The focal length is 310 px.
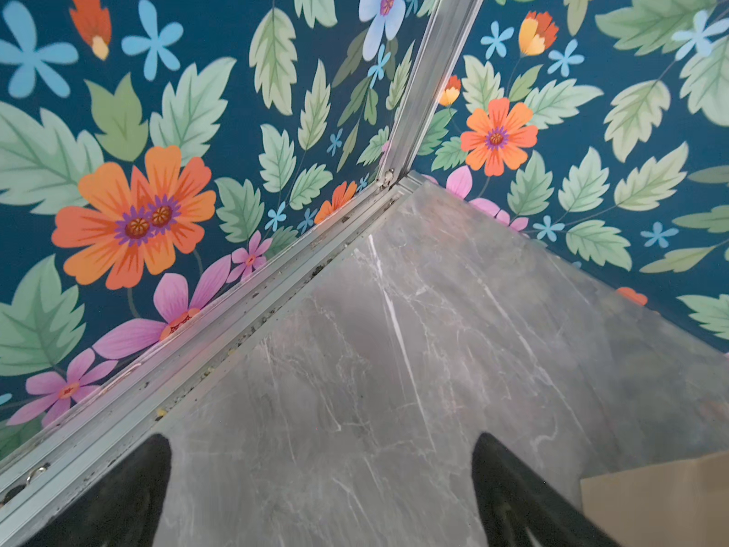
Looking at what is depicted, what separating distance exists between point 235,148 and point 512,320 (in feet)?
0.977

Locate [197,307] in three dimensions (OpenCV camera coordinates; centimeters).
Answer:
(-15.5, 2.9, 26.7)

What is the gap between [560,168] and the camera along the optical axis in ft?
1.378

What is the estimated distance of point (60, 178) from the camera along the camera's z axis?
13.5cm

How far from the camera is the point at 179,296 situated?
0.244 meters

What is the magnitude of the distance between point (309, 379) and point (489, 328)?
182 millimetres

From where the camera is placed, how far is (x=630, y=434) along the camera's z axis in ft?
0.939

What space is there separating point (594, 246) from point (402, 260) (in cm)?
27.3

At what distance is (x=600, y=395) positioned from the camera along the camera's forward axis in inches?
11.94

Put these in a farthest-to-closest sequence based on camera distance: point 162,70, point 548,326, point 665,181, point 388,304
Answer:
point 665,181 → point 548,326 → point 388,304 → point 162,70

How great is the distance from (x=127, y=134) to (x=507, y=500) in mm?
215

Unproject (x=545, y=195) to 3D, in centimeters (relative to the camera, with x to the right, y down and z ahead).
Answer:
(23.6, -9.8, 44.3)

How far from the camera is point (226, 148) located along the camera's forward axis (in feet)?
0.697

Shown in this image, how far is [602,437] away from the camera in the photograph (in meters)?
0.276

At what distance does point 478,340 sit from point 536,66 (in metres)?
0.308

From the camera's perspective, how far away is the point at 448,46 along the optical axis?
400 mm

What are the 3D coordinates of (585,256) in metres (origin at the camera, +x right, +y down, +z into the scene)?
(0.291, -0.021, 0.450)

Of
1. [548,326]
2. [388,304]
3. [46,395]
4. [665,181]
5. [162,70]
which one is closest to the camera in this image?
[162,70]

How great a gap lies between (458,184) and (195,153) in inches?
15.59

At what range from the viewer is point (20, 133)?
0.378ft

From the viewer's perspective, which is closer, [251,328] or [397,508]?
[397,508]

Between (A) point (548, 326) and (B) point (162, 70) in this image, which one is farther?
(A) point (548, 326)

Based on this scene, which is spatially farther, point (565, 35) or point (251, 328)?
point (565, 35)
